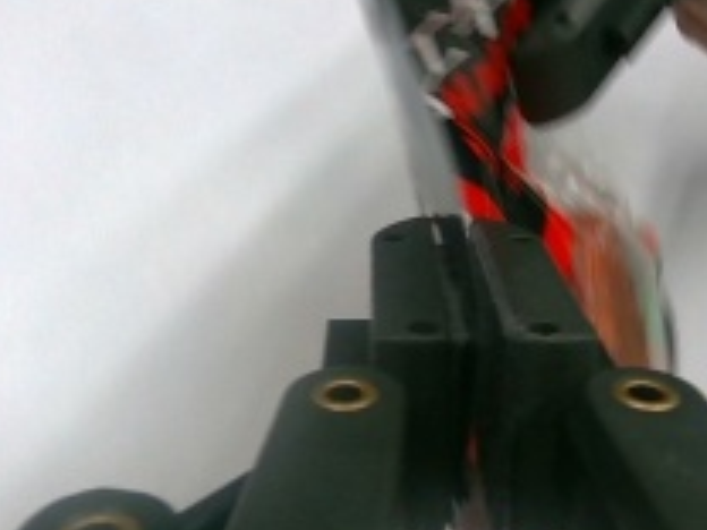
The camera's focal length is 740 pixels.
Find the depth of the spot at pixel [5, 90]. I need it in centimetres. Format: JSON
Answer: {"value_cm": 28.1}
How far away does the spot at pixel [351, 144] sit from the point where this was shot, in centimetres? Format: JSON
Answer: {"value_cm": 28.9}
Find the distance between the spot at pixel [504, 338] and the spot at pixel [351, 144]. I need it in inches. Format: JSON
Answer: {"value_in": 8.6}
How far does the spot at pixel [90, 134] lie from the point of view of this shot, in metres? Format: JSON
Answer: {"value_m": 0.270}
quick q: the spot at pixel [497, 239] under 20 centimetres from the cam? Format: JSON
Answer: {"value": true}
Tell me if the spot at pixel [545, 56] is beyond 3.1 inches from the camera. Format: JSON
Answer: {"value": true}
